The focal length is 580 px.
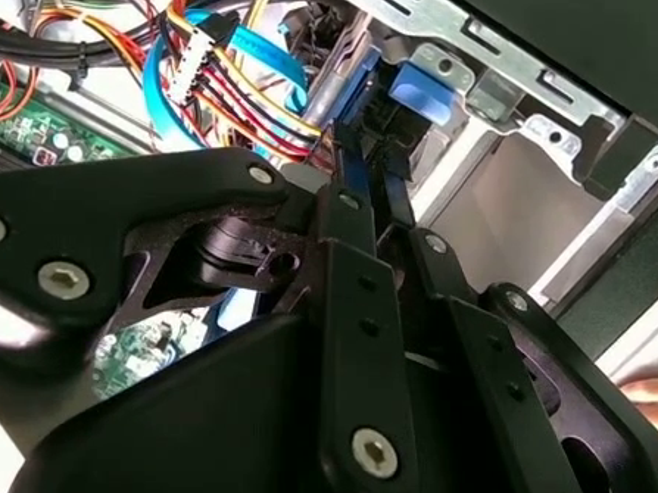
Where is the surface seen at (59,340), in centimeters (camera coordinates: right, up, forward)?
(-3.1, -1.1, 6.6)

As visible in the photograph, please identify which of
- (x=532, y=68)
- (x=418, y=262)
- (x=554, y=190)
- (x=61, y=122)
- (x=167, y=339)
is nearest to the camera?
(x=418, y=262)

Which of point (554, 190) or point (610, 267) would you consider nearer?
point (610, 267)

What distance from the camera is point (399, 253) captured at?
0.412 feet

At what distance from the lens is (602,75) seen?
13.5 cm

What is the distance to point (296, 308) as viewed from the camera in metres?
0.098

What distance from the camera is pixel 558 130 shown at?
156 mm

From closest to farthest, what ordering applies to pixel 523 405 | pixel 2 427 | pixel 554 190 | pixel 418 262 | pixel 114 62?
pixel 2 427 → pixel 523 405 → pixel 418 262 → pixel 554 190 → pixel 114 62

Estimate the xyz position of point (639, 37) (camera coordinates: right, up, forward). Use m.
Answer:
(0.071, 0.048, 0.131)

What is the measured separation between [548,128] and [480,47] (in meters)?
0.033

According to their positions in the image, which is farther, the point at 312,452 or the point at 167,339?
the point at 167,339

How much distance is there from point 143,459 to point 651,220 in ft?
0.461

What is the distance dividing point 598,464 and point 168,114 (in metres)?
0.124

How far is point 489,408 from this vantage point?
81 mm

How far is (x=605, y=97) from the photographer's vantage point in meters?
0.142

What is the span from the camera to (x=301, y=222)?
11.8cm

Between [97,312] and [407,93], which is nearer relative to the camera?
[97,312]

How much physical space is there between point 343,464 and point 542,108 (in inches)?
4.82

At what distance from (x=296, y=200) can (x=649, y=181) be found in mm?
96

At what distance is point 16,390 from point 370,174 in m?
0.102

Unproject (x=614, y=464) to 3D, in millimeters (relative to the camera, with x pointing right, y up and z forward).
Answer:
(45, -34, 95)

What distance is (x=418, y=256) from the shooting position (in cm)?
11.9

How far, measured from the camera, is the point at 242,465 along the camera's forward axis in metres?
0.066
